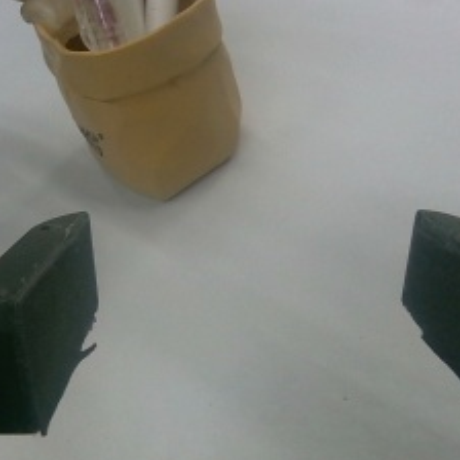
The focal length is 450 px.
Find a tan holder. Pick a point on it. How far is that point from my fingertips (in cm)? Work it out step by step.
Where the fingertips would meet: at (254, 276), depth ≈ 11.2 cm
Tan holder: at (148, 91), depth ≈ 16.1 cm
Forward = object depth − fingertip depth = 16.1 − 11.2 = 4.9 cm
Right of the fingertips ≈ -3.4 cm
Down from the fingertips ≈ -6.3 cm
Straight-line distance = √(forward² + right² + down²) = √(4.9² + (-3.4)² + (-6.3)²) = 8.7 cm
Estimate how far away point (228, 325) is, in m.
0.164
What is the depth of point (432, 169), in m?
0.188
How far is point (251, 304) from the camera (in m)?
0.167
